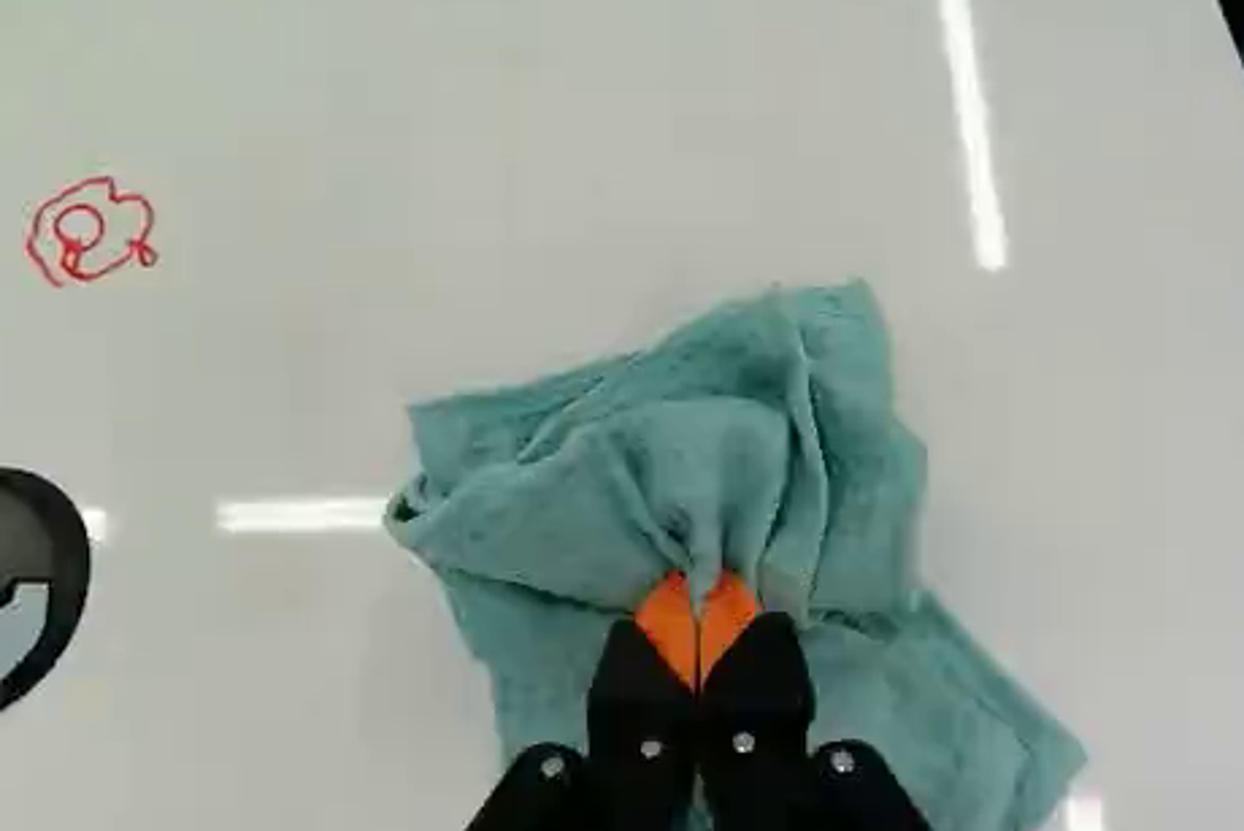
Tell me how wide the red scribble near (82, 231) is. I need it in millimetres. 54 millimetres
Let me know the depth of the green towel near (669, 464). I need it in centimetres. 16.1 centimetres
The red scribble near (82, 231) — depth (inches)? 10.0 inches
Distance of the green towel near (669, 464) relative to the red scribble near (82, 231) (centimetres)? 27.6 centimetres
